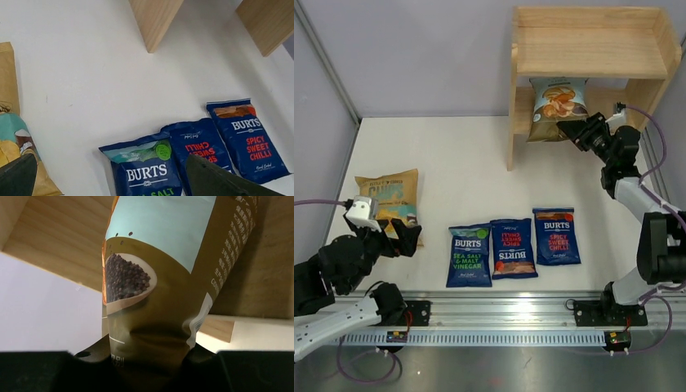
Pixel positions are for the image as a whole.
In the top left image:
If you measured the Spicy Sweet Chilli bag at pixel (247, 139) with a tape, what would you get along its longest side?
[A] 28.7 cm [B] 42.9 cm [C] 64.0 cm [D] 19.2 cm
D

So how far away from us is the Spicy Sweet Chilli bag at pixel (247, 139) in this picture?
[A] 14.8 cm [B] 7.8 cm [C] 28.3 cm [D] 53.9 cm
D

